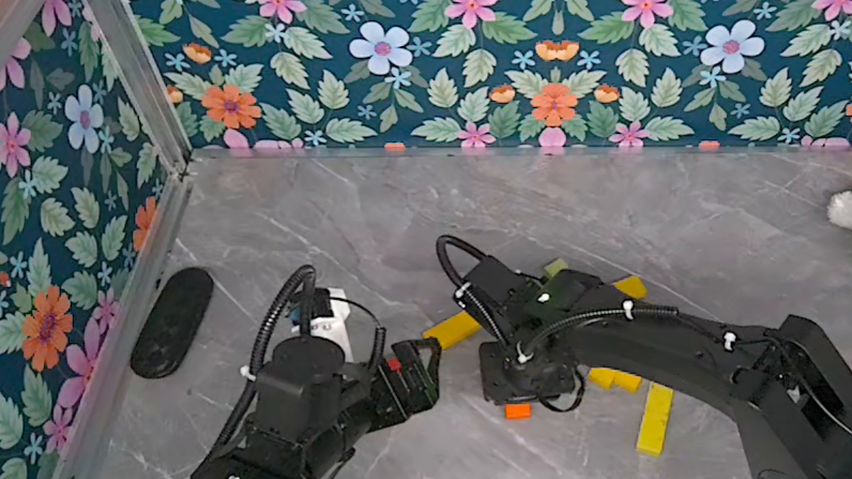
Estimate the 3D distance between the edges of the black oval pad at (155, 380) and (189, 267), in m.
0.167
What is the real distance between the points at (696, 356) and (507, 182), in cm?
65.0
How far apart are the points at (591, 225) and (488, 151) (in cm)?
22.5
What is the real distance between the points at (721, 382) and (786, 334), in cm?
6.1
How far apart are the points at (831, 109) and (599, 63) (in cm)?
37.2
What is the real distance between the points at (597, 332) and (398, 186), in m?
0.604
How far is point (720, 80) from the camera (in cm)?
116.5
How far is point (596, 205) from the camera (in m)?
1.174
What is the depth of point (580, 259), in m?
1.100
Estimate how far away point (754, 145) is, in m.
1.261
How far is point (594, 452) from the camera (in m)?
0.921
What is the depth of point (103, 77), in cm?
107.5
